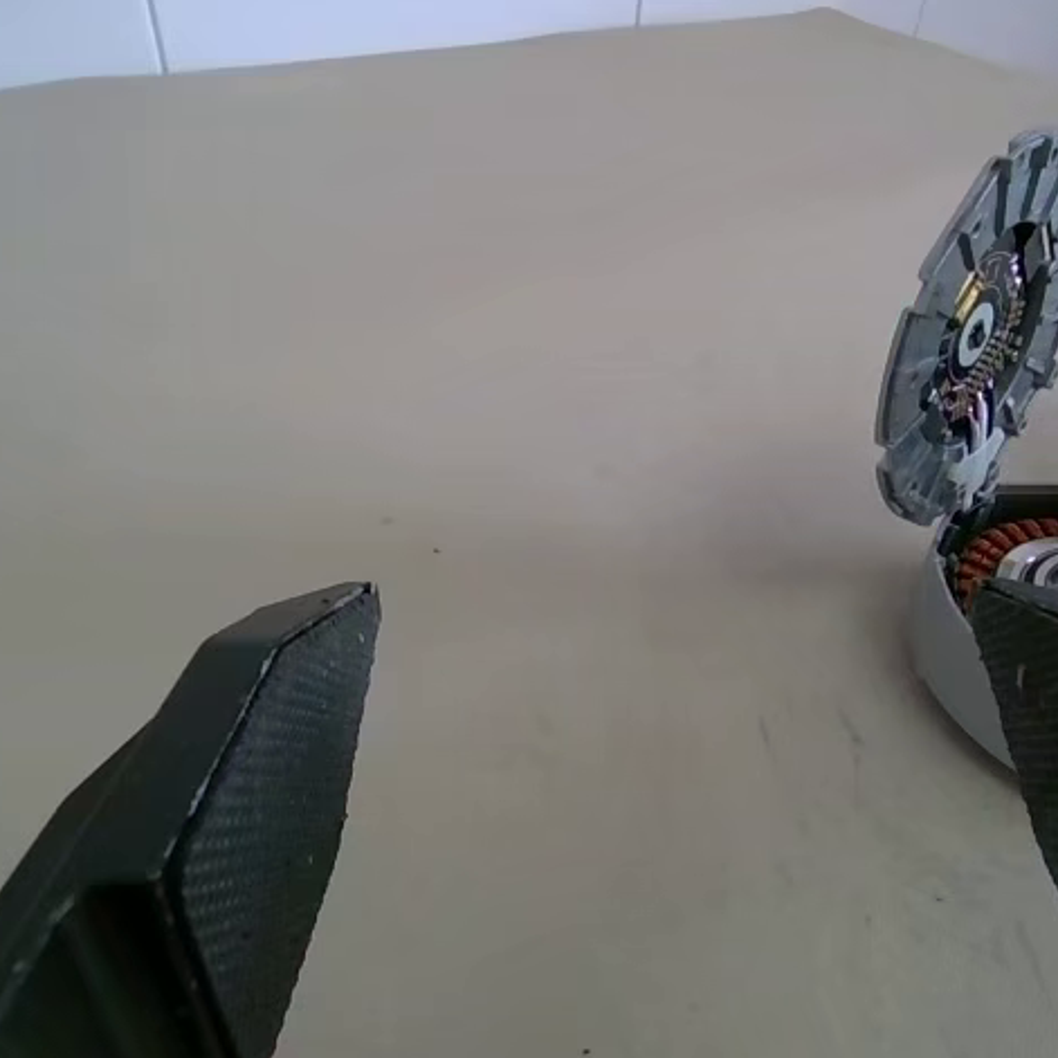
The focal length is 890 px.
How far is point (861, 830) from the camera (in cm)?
18.8
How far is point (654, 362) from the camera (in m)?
0.321
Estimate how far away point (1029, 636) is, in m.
0.092
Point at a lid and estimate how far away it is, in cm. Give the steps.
Location: (978, 335)
Edge pixels: (919, 522), (1050, 130)
Span in the image = √((1050 − 919)² + (522 − 130)²) = 413 px
Physical span ≈ 8.7 cm
Depth = focal length × physical span / span in the image = 890 × 8.7 / 413 = 18.7 cm
